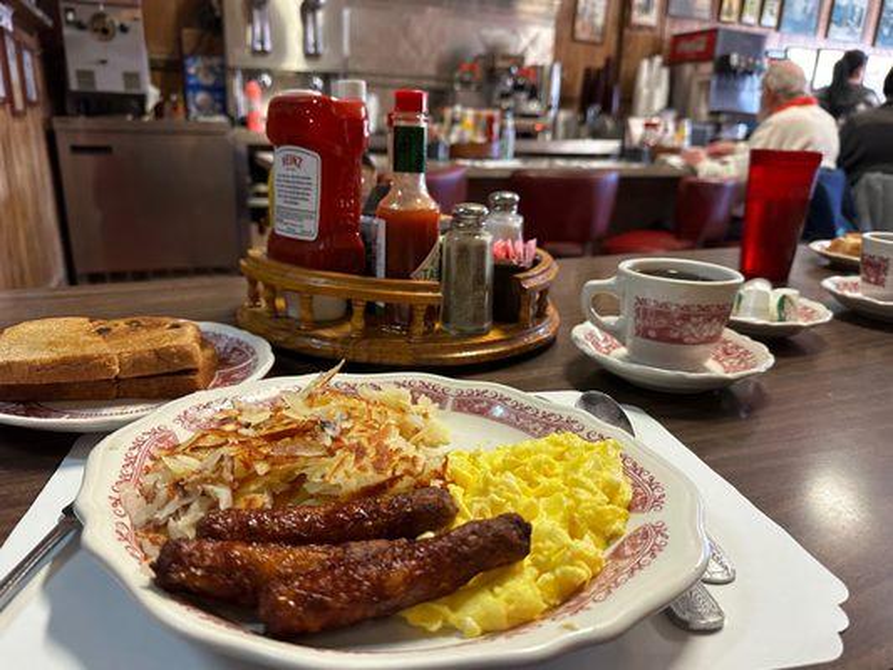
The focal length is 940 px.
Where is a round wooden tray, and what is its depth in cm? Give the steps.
Pixel: (371, 317)
Edges: (243, 307), (555, 327)
Size in the image = sqrt((555 - 243)^2 + (327 - 307)^2) = 313 px
Physical size: about 21.2 cm
Depth = focal length * physical size / size in the image = 940 * 21.2 / 313 = 63.7 cm
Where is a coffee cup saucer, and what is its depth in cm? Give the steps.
Pixel: (650, 377)
Edges: (577, 347), (769, 367)
Size in the image = sqrt((769 - 577)^2 + (367 - 347)^2) = 193 px
Physical size: about 12.9 cm
Depth = focal length * physical size / size in the image = 940 * 12.9 / 193 = 62.8 cm
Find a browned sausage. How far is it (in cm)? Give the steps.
Pixel: (392, 578)
Edges: (262, 618), (530, 531)
Size in the image = sqrt((530 - 262)^2 + (618 - 531)^2) = 282 px
Physical size: about 11.5 cm
Depth = focal length * physical size / size in the image = 940 * 11.5 / 282 = 38.3 cm
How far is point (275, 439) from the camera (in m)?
0.47
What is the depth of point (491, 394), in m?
0.55
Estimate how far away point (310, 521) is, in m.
0.42
